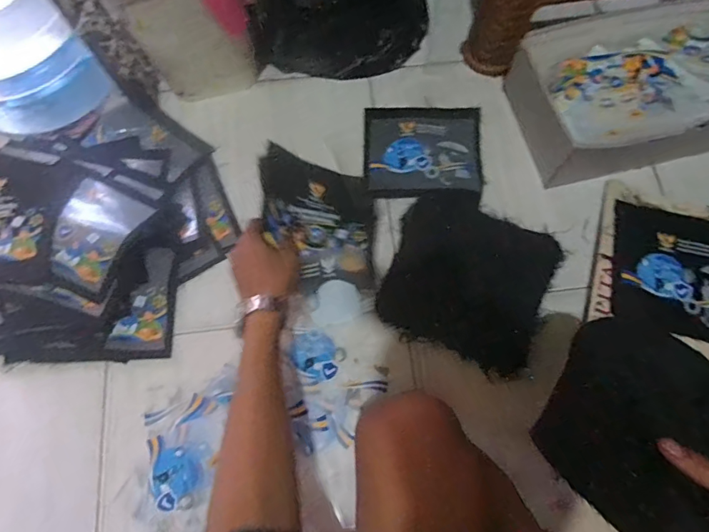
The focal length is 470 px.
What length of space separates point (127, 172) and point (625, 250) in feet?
2.23

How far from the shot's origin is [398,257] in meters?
0.62

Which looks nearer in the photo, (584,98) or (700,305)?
(700,305)

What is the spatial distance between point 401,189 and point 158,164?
35.1 centimetres

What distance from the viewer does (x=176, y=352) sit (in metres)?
0.60

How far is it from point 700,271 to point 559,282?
0.566ft

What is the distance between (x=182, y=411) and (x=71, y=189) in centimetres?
33.6

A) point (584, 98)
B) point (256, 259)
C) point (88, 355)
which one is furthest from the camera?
point (584, 98)

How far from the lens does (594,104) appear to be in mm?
647

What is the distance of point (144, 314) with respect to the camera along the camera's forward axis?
60.3 cm

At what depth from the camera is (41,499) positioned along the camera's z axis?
1.850 feet

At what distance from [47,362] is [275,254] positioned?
12.81 inches

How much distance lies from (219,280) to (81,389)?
0.21 metres

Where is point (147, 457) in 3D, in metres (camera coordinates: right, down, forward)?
(-0.248, 0.229, 0.558)

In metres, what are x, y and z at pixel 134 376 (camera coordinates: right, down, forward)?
(-0.278, 0.139, 0.587)

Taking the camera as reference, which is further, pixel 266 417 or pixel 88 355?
pixel 88 355

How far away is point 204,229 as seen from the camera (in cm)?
64.3

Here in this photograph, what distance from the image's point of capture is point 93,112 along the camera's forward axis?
714 mm

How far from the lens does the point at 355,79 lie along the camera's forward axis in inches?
28.53

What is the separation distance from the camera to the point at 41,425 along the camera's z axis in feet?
1.91

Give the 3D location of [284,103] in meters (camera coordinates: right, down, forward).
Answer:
(-0.107, -0.250, 0.718)

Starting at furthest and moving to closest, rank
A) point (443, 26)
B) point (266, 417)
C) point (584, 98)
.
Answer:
point (443, 26), point (584, 98), point (266, 417)

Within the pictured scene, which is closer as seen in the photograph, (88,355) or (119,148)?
(88,355)
